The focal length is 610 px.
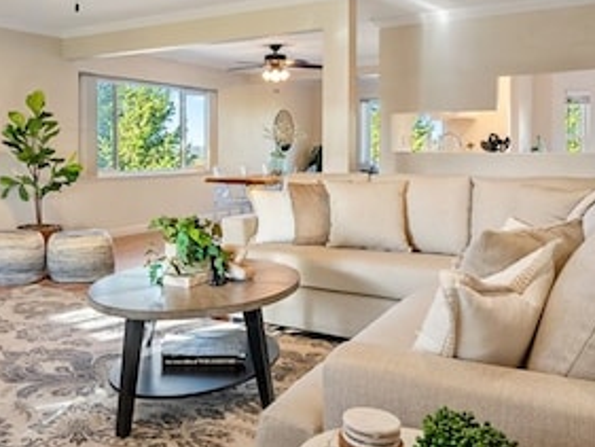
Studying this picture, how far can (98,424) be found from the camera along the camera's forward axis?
2.58 metres

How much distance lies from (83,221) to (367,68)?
483 centimetres

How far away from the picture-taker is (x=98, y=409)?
2.72 metres

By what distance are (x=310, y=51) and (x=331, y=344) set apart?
5.39 metres

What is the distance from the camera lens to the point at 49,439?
2.42 metres

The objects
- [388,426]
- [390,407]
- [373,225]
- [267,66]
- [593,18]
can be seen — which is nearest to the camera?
[388,426]

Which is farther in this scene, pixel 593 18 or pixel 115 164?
pixel 115 164

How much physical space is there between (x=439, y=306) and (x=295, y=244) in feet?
8.40

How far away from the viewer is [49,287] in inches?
194

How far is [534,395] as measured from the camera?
4.90 ft

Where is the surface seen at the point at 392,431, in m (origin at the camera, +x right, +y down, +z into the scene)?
(0.17, 0.41, 1.32)

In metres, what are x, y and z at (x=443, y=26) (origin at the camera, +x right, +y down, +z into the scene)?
(1.37, -1.96, 6.35)

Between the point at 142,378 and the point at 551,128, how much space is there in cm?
631

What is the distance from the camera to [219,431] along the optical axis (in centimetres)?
263

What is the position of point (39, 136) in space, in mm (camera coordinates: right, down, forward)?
(-2668, -893, 5838)

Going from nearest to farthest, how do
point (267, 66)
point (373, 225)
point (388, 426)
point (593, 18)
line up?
point (388, 426) < point (373, 225) < point (593, 18) < point (267, 66)

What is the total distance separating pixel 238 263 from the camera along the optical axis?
3.19 m

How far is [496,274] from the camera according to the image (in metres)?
2.08

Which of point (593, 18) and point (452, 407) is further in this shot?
point (593, 18)

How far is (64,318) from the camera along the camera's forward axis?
4047 mm

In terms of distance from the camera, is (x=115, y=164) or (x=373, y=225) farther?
(x=115, y=164)

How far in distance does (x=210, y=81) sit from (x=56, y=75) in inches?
132

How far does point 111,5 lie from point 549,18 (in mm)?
3989
